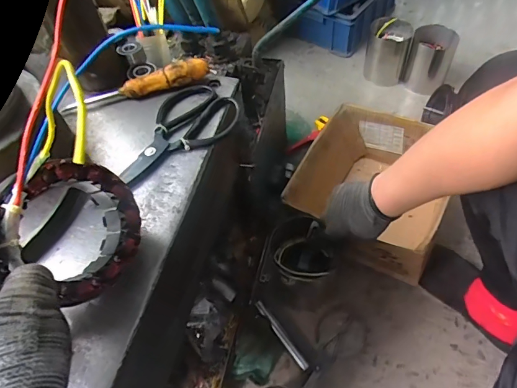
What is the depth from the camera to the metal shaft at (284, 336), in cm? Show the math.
Opposite edges: (257, 301), (308, 371)
Physical size parallel to the image plane ≈ 16.4 cm
Size in the image = sqrt((308 - 257)^2 + (371 - 301)^2) = 87 px
Focal length ≈ 390 px
Distance from the camera = focal length * physical size / size in the image = 390 * 16.4 / 87 = 73.5 cm
